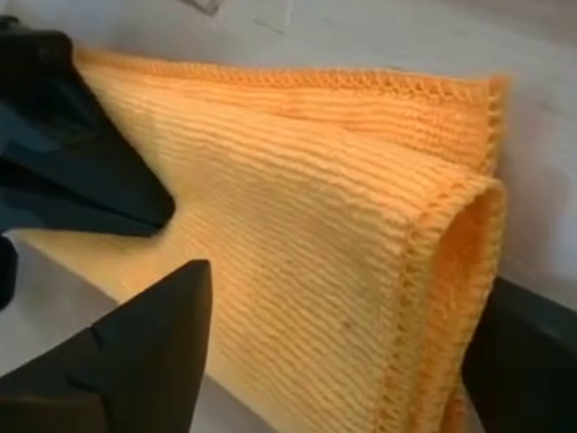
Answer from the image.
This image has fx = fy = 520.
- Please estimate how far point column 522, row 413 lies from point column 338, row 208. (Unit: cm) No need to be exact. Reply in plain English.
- I'd say 4 cm.
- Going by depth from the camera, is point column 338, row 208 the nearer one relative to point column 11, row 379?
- No.
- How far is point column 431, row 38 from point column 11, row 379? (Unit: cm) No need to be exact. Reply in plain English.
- Just about 9 cm.
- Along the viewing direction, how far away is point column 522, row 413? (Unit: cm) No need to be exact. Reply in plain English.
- Point column 522, row 413 sits about 8 cm away.
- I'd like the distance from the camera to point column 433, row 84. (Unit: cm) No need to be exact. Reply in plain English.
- 10 cm or so.
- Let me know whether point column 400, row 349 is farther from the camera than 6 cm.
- Yes.
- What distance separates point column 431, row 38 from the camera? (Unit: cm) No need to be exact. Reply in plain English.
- Estimated at 11 cm.
